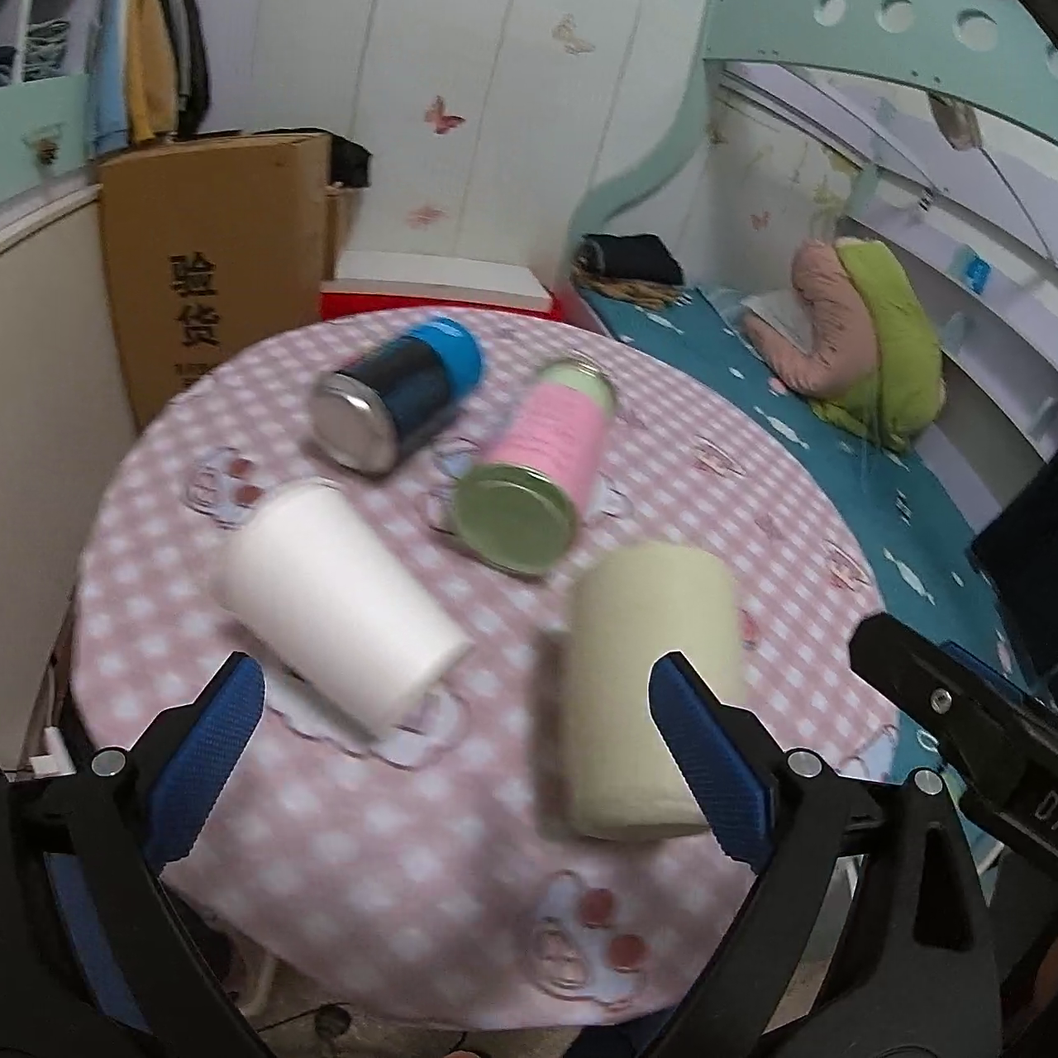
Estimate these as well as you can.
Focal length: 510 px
Query: Give me the width of the pink can, please. Reply in plain English.
Result: A grasp on the pink can requires a jaw opening of about 50 millimeters.
Query: I need to know which is nearer the camera, the white paper cup at (x=306, y=574) or the pink can. Reply in plain English.
Result: From the camera's viewpoint, the closer of the white paper cup at (x=306, y=574) and the pink can is the white paper cup.
